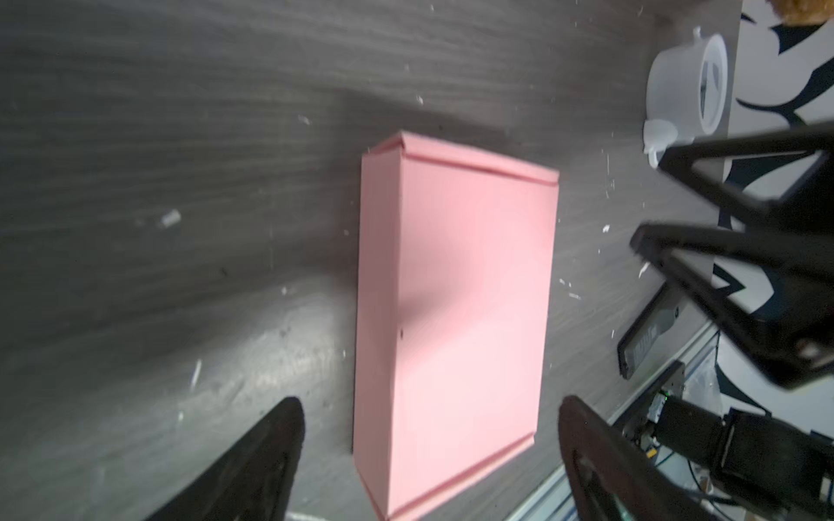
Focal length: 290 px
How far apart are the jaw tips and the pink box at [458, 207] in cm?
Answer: The gap is 7.7 cm.
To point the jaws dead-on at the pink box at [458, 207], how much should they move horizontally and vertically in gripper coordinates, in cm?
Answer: Go 1.5 cm to the right and 4.6 cm up.
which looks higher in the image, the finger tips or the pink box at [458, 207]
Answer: In the image, the pink box at [458, 207] appears higher than the finger tips.
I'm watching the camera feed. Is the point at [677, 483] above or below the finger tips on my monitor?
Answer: The point at [677, 483] appears below the finger tips in the camera image.
